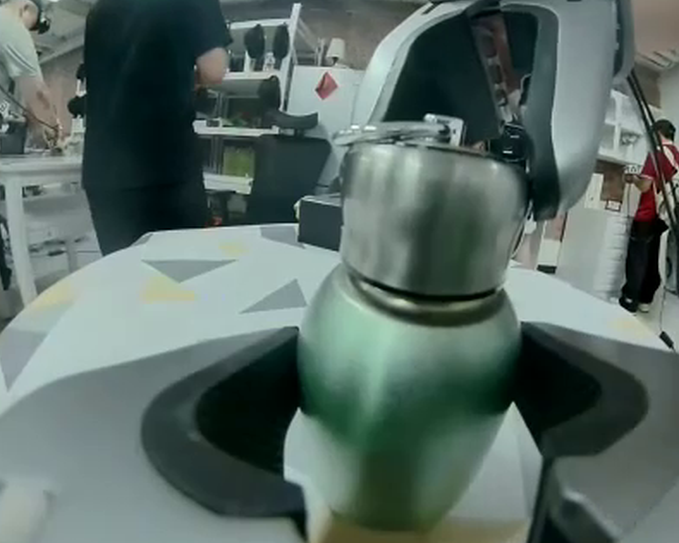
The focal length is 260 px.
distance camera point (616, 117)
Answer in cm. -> around 123.9 centimeters
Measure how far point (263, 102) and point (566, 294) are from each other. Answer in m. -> around 1.955 meters
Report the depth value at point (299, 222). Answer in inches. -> around 16.1 inches
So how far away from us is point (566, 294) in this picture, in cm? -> around 26.3 centimeters
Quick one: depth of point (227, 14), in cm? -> around 196.4 centimeters
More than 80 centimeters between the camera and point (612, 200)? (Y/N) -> Y
